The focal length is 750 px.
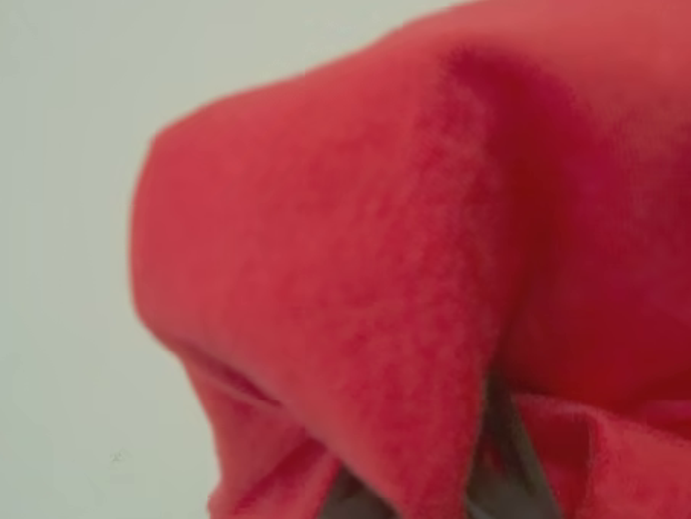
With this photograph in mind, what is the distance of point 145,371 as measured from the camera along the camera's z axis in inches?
13.76

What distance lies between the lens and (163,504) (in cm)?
35.4

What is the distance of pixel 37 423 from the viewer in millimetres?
333

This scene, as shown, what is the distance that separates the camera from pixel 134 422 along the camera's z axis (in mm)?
347

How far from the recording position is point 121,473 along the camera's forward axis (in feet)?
1.131

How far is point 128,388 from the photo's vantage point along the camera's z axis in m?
0.345

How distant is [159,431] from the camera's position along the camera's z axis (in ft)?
1.155
